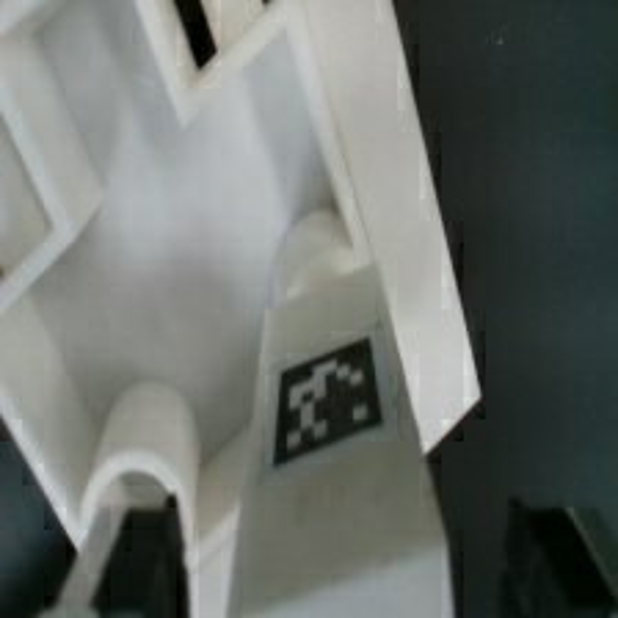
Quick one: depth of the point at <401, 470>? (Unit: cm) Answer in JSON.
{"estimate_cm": 7.0}
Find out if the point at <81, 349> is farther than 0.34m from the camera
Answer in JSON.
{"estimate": false}
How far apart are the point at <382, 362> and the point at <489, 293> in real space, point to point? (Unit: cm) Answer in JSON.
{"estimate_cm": 9.8}
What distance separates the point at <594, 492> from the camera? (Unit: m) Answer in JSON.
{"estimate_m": 0.200}
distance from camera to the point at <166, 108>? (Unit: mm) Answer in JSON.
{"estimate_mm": 138}
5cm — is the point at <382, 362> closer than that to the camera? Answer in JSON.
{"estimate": false}
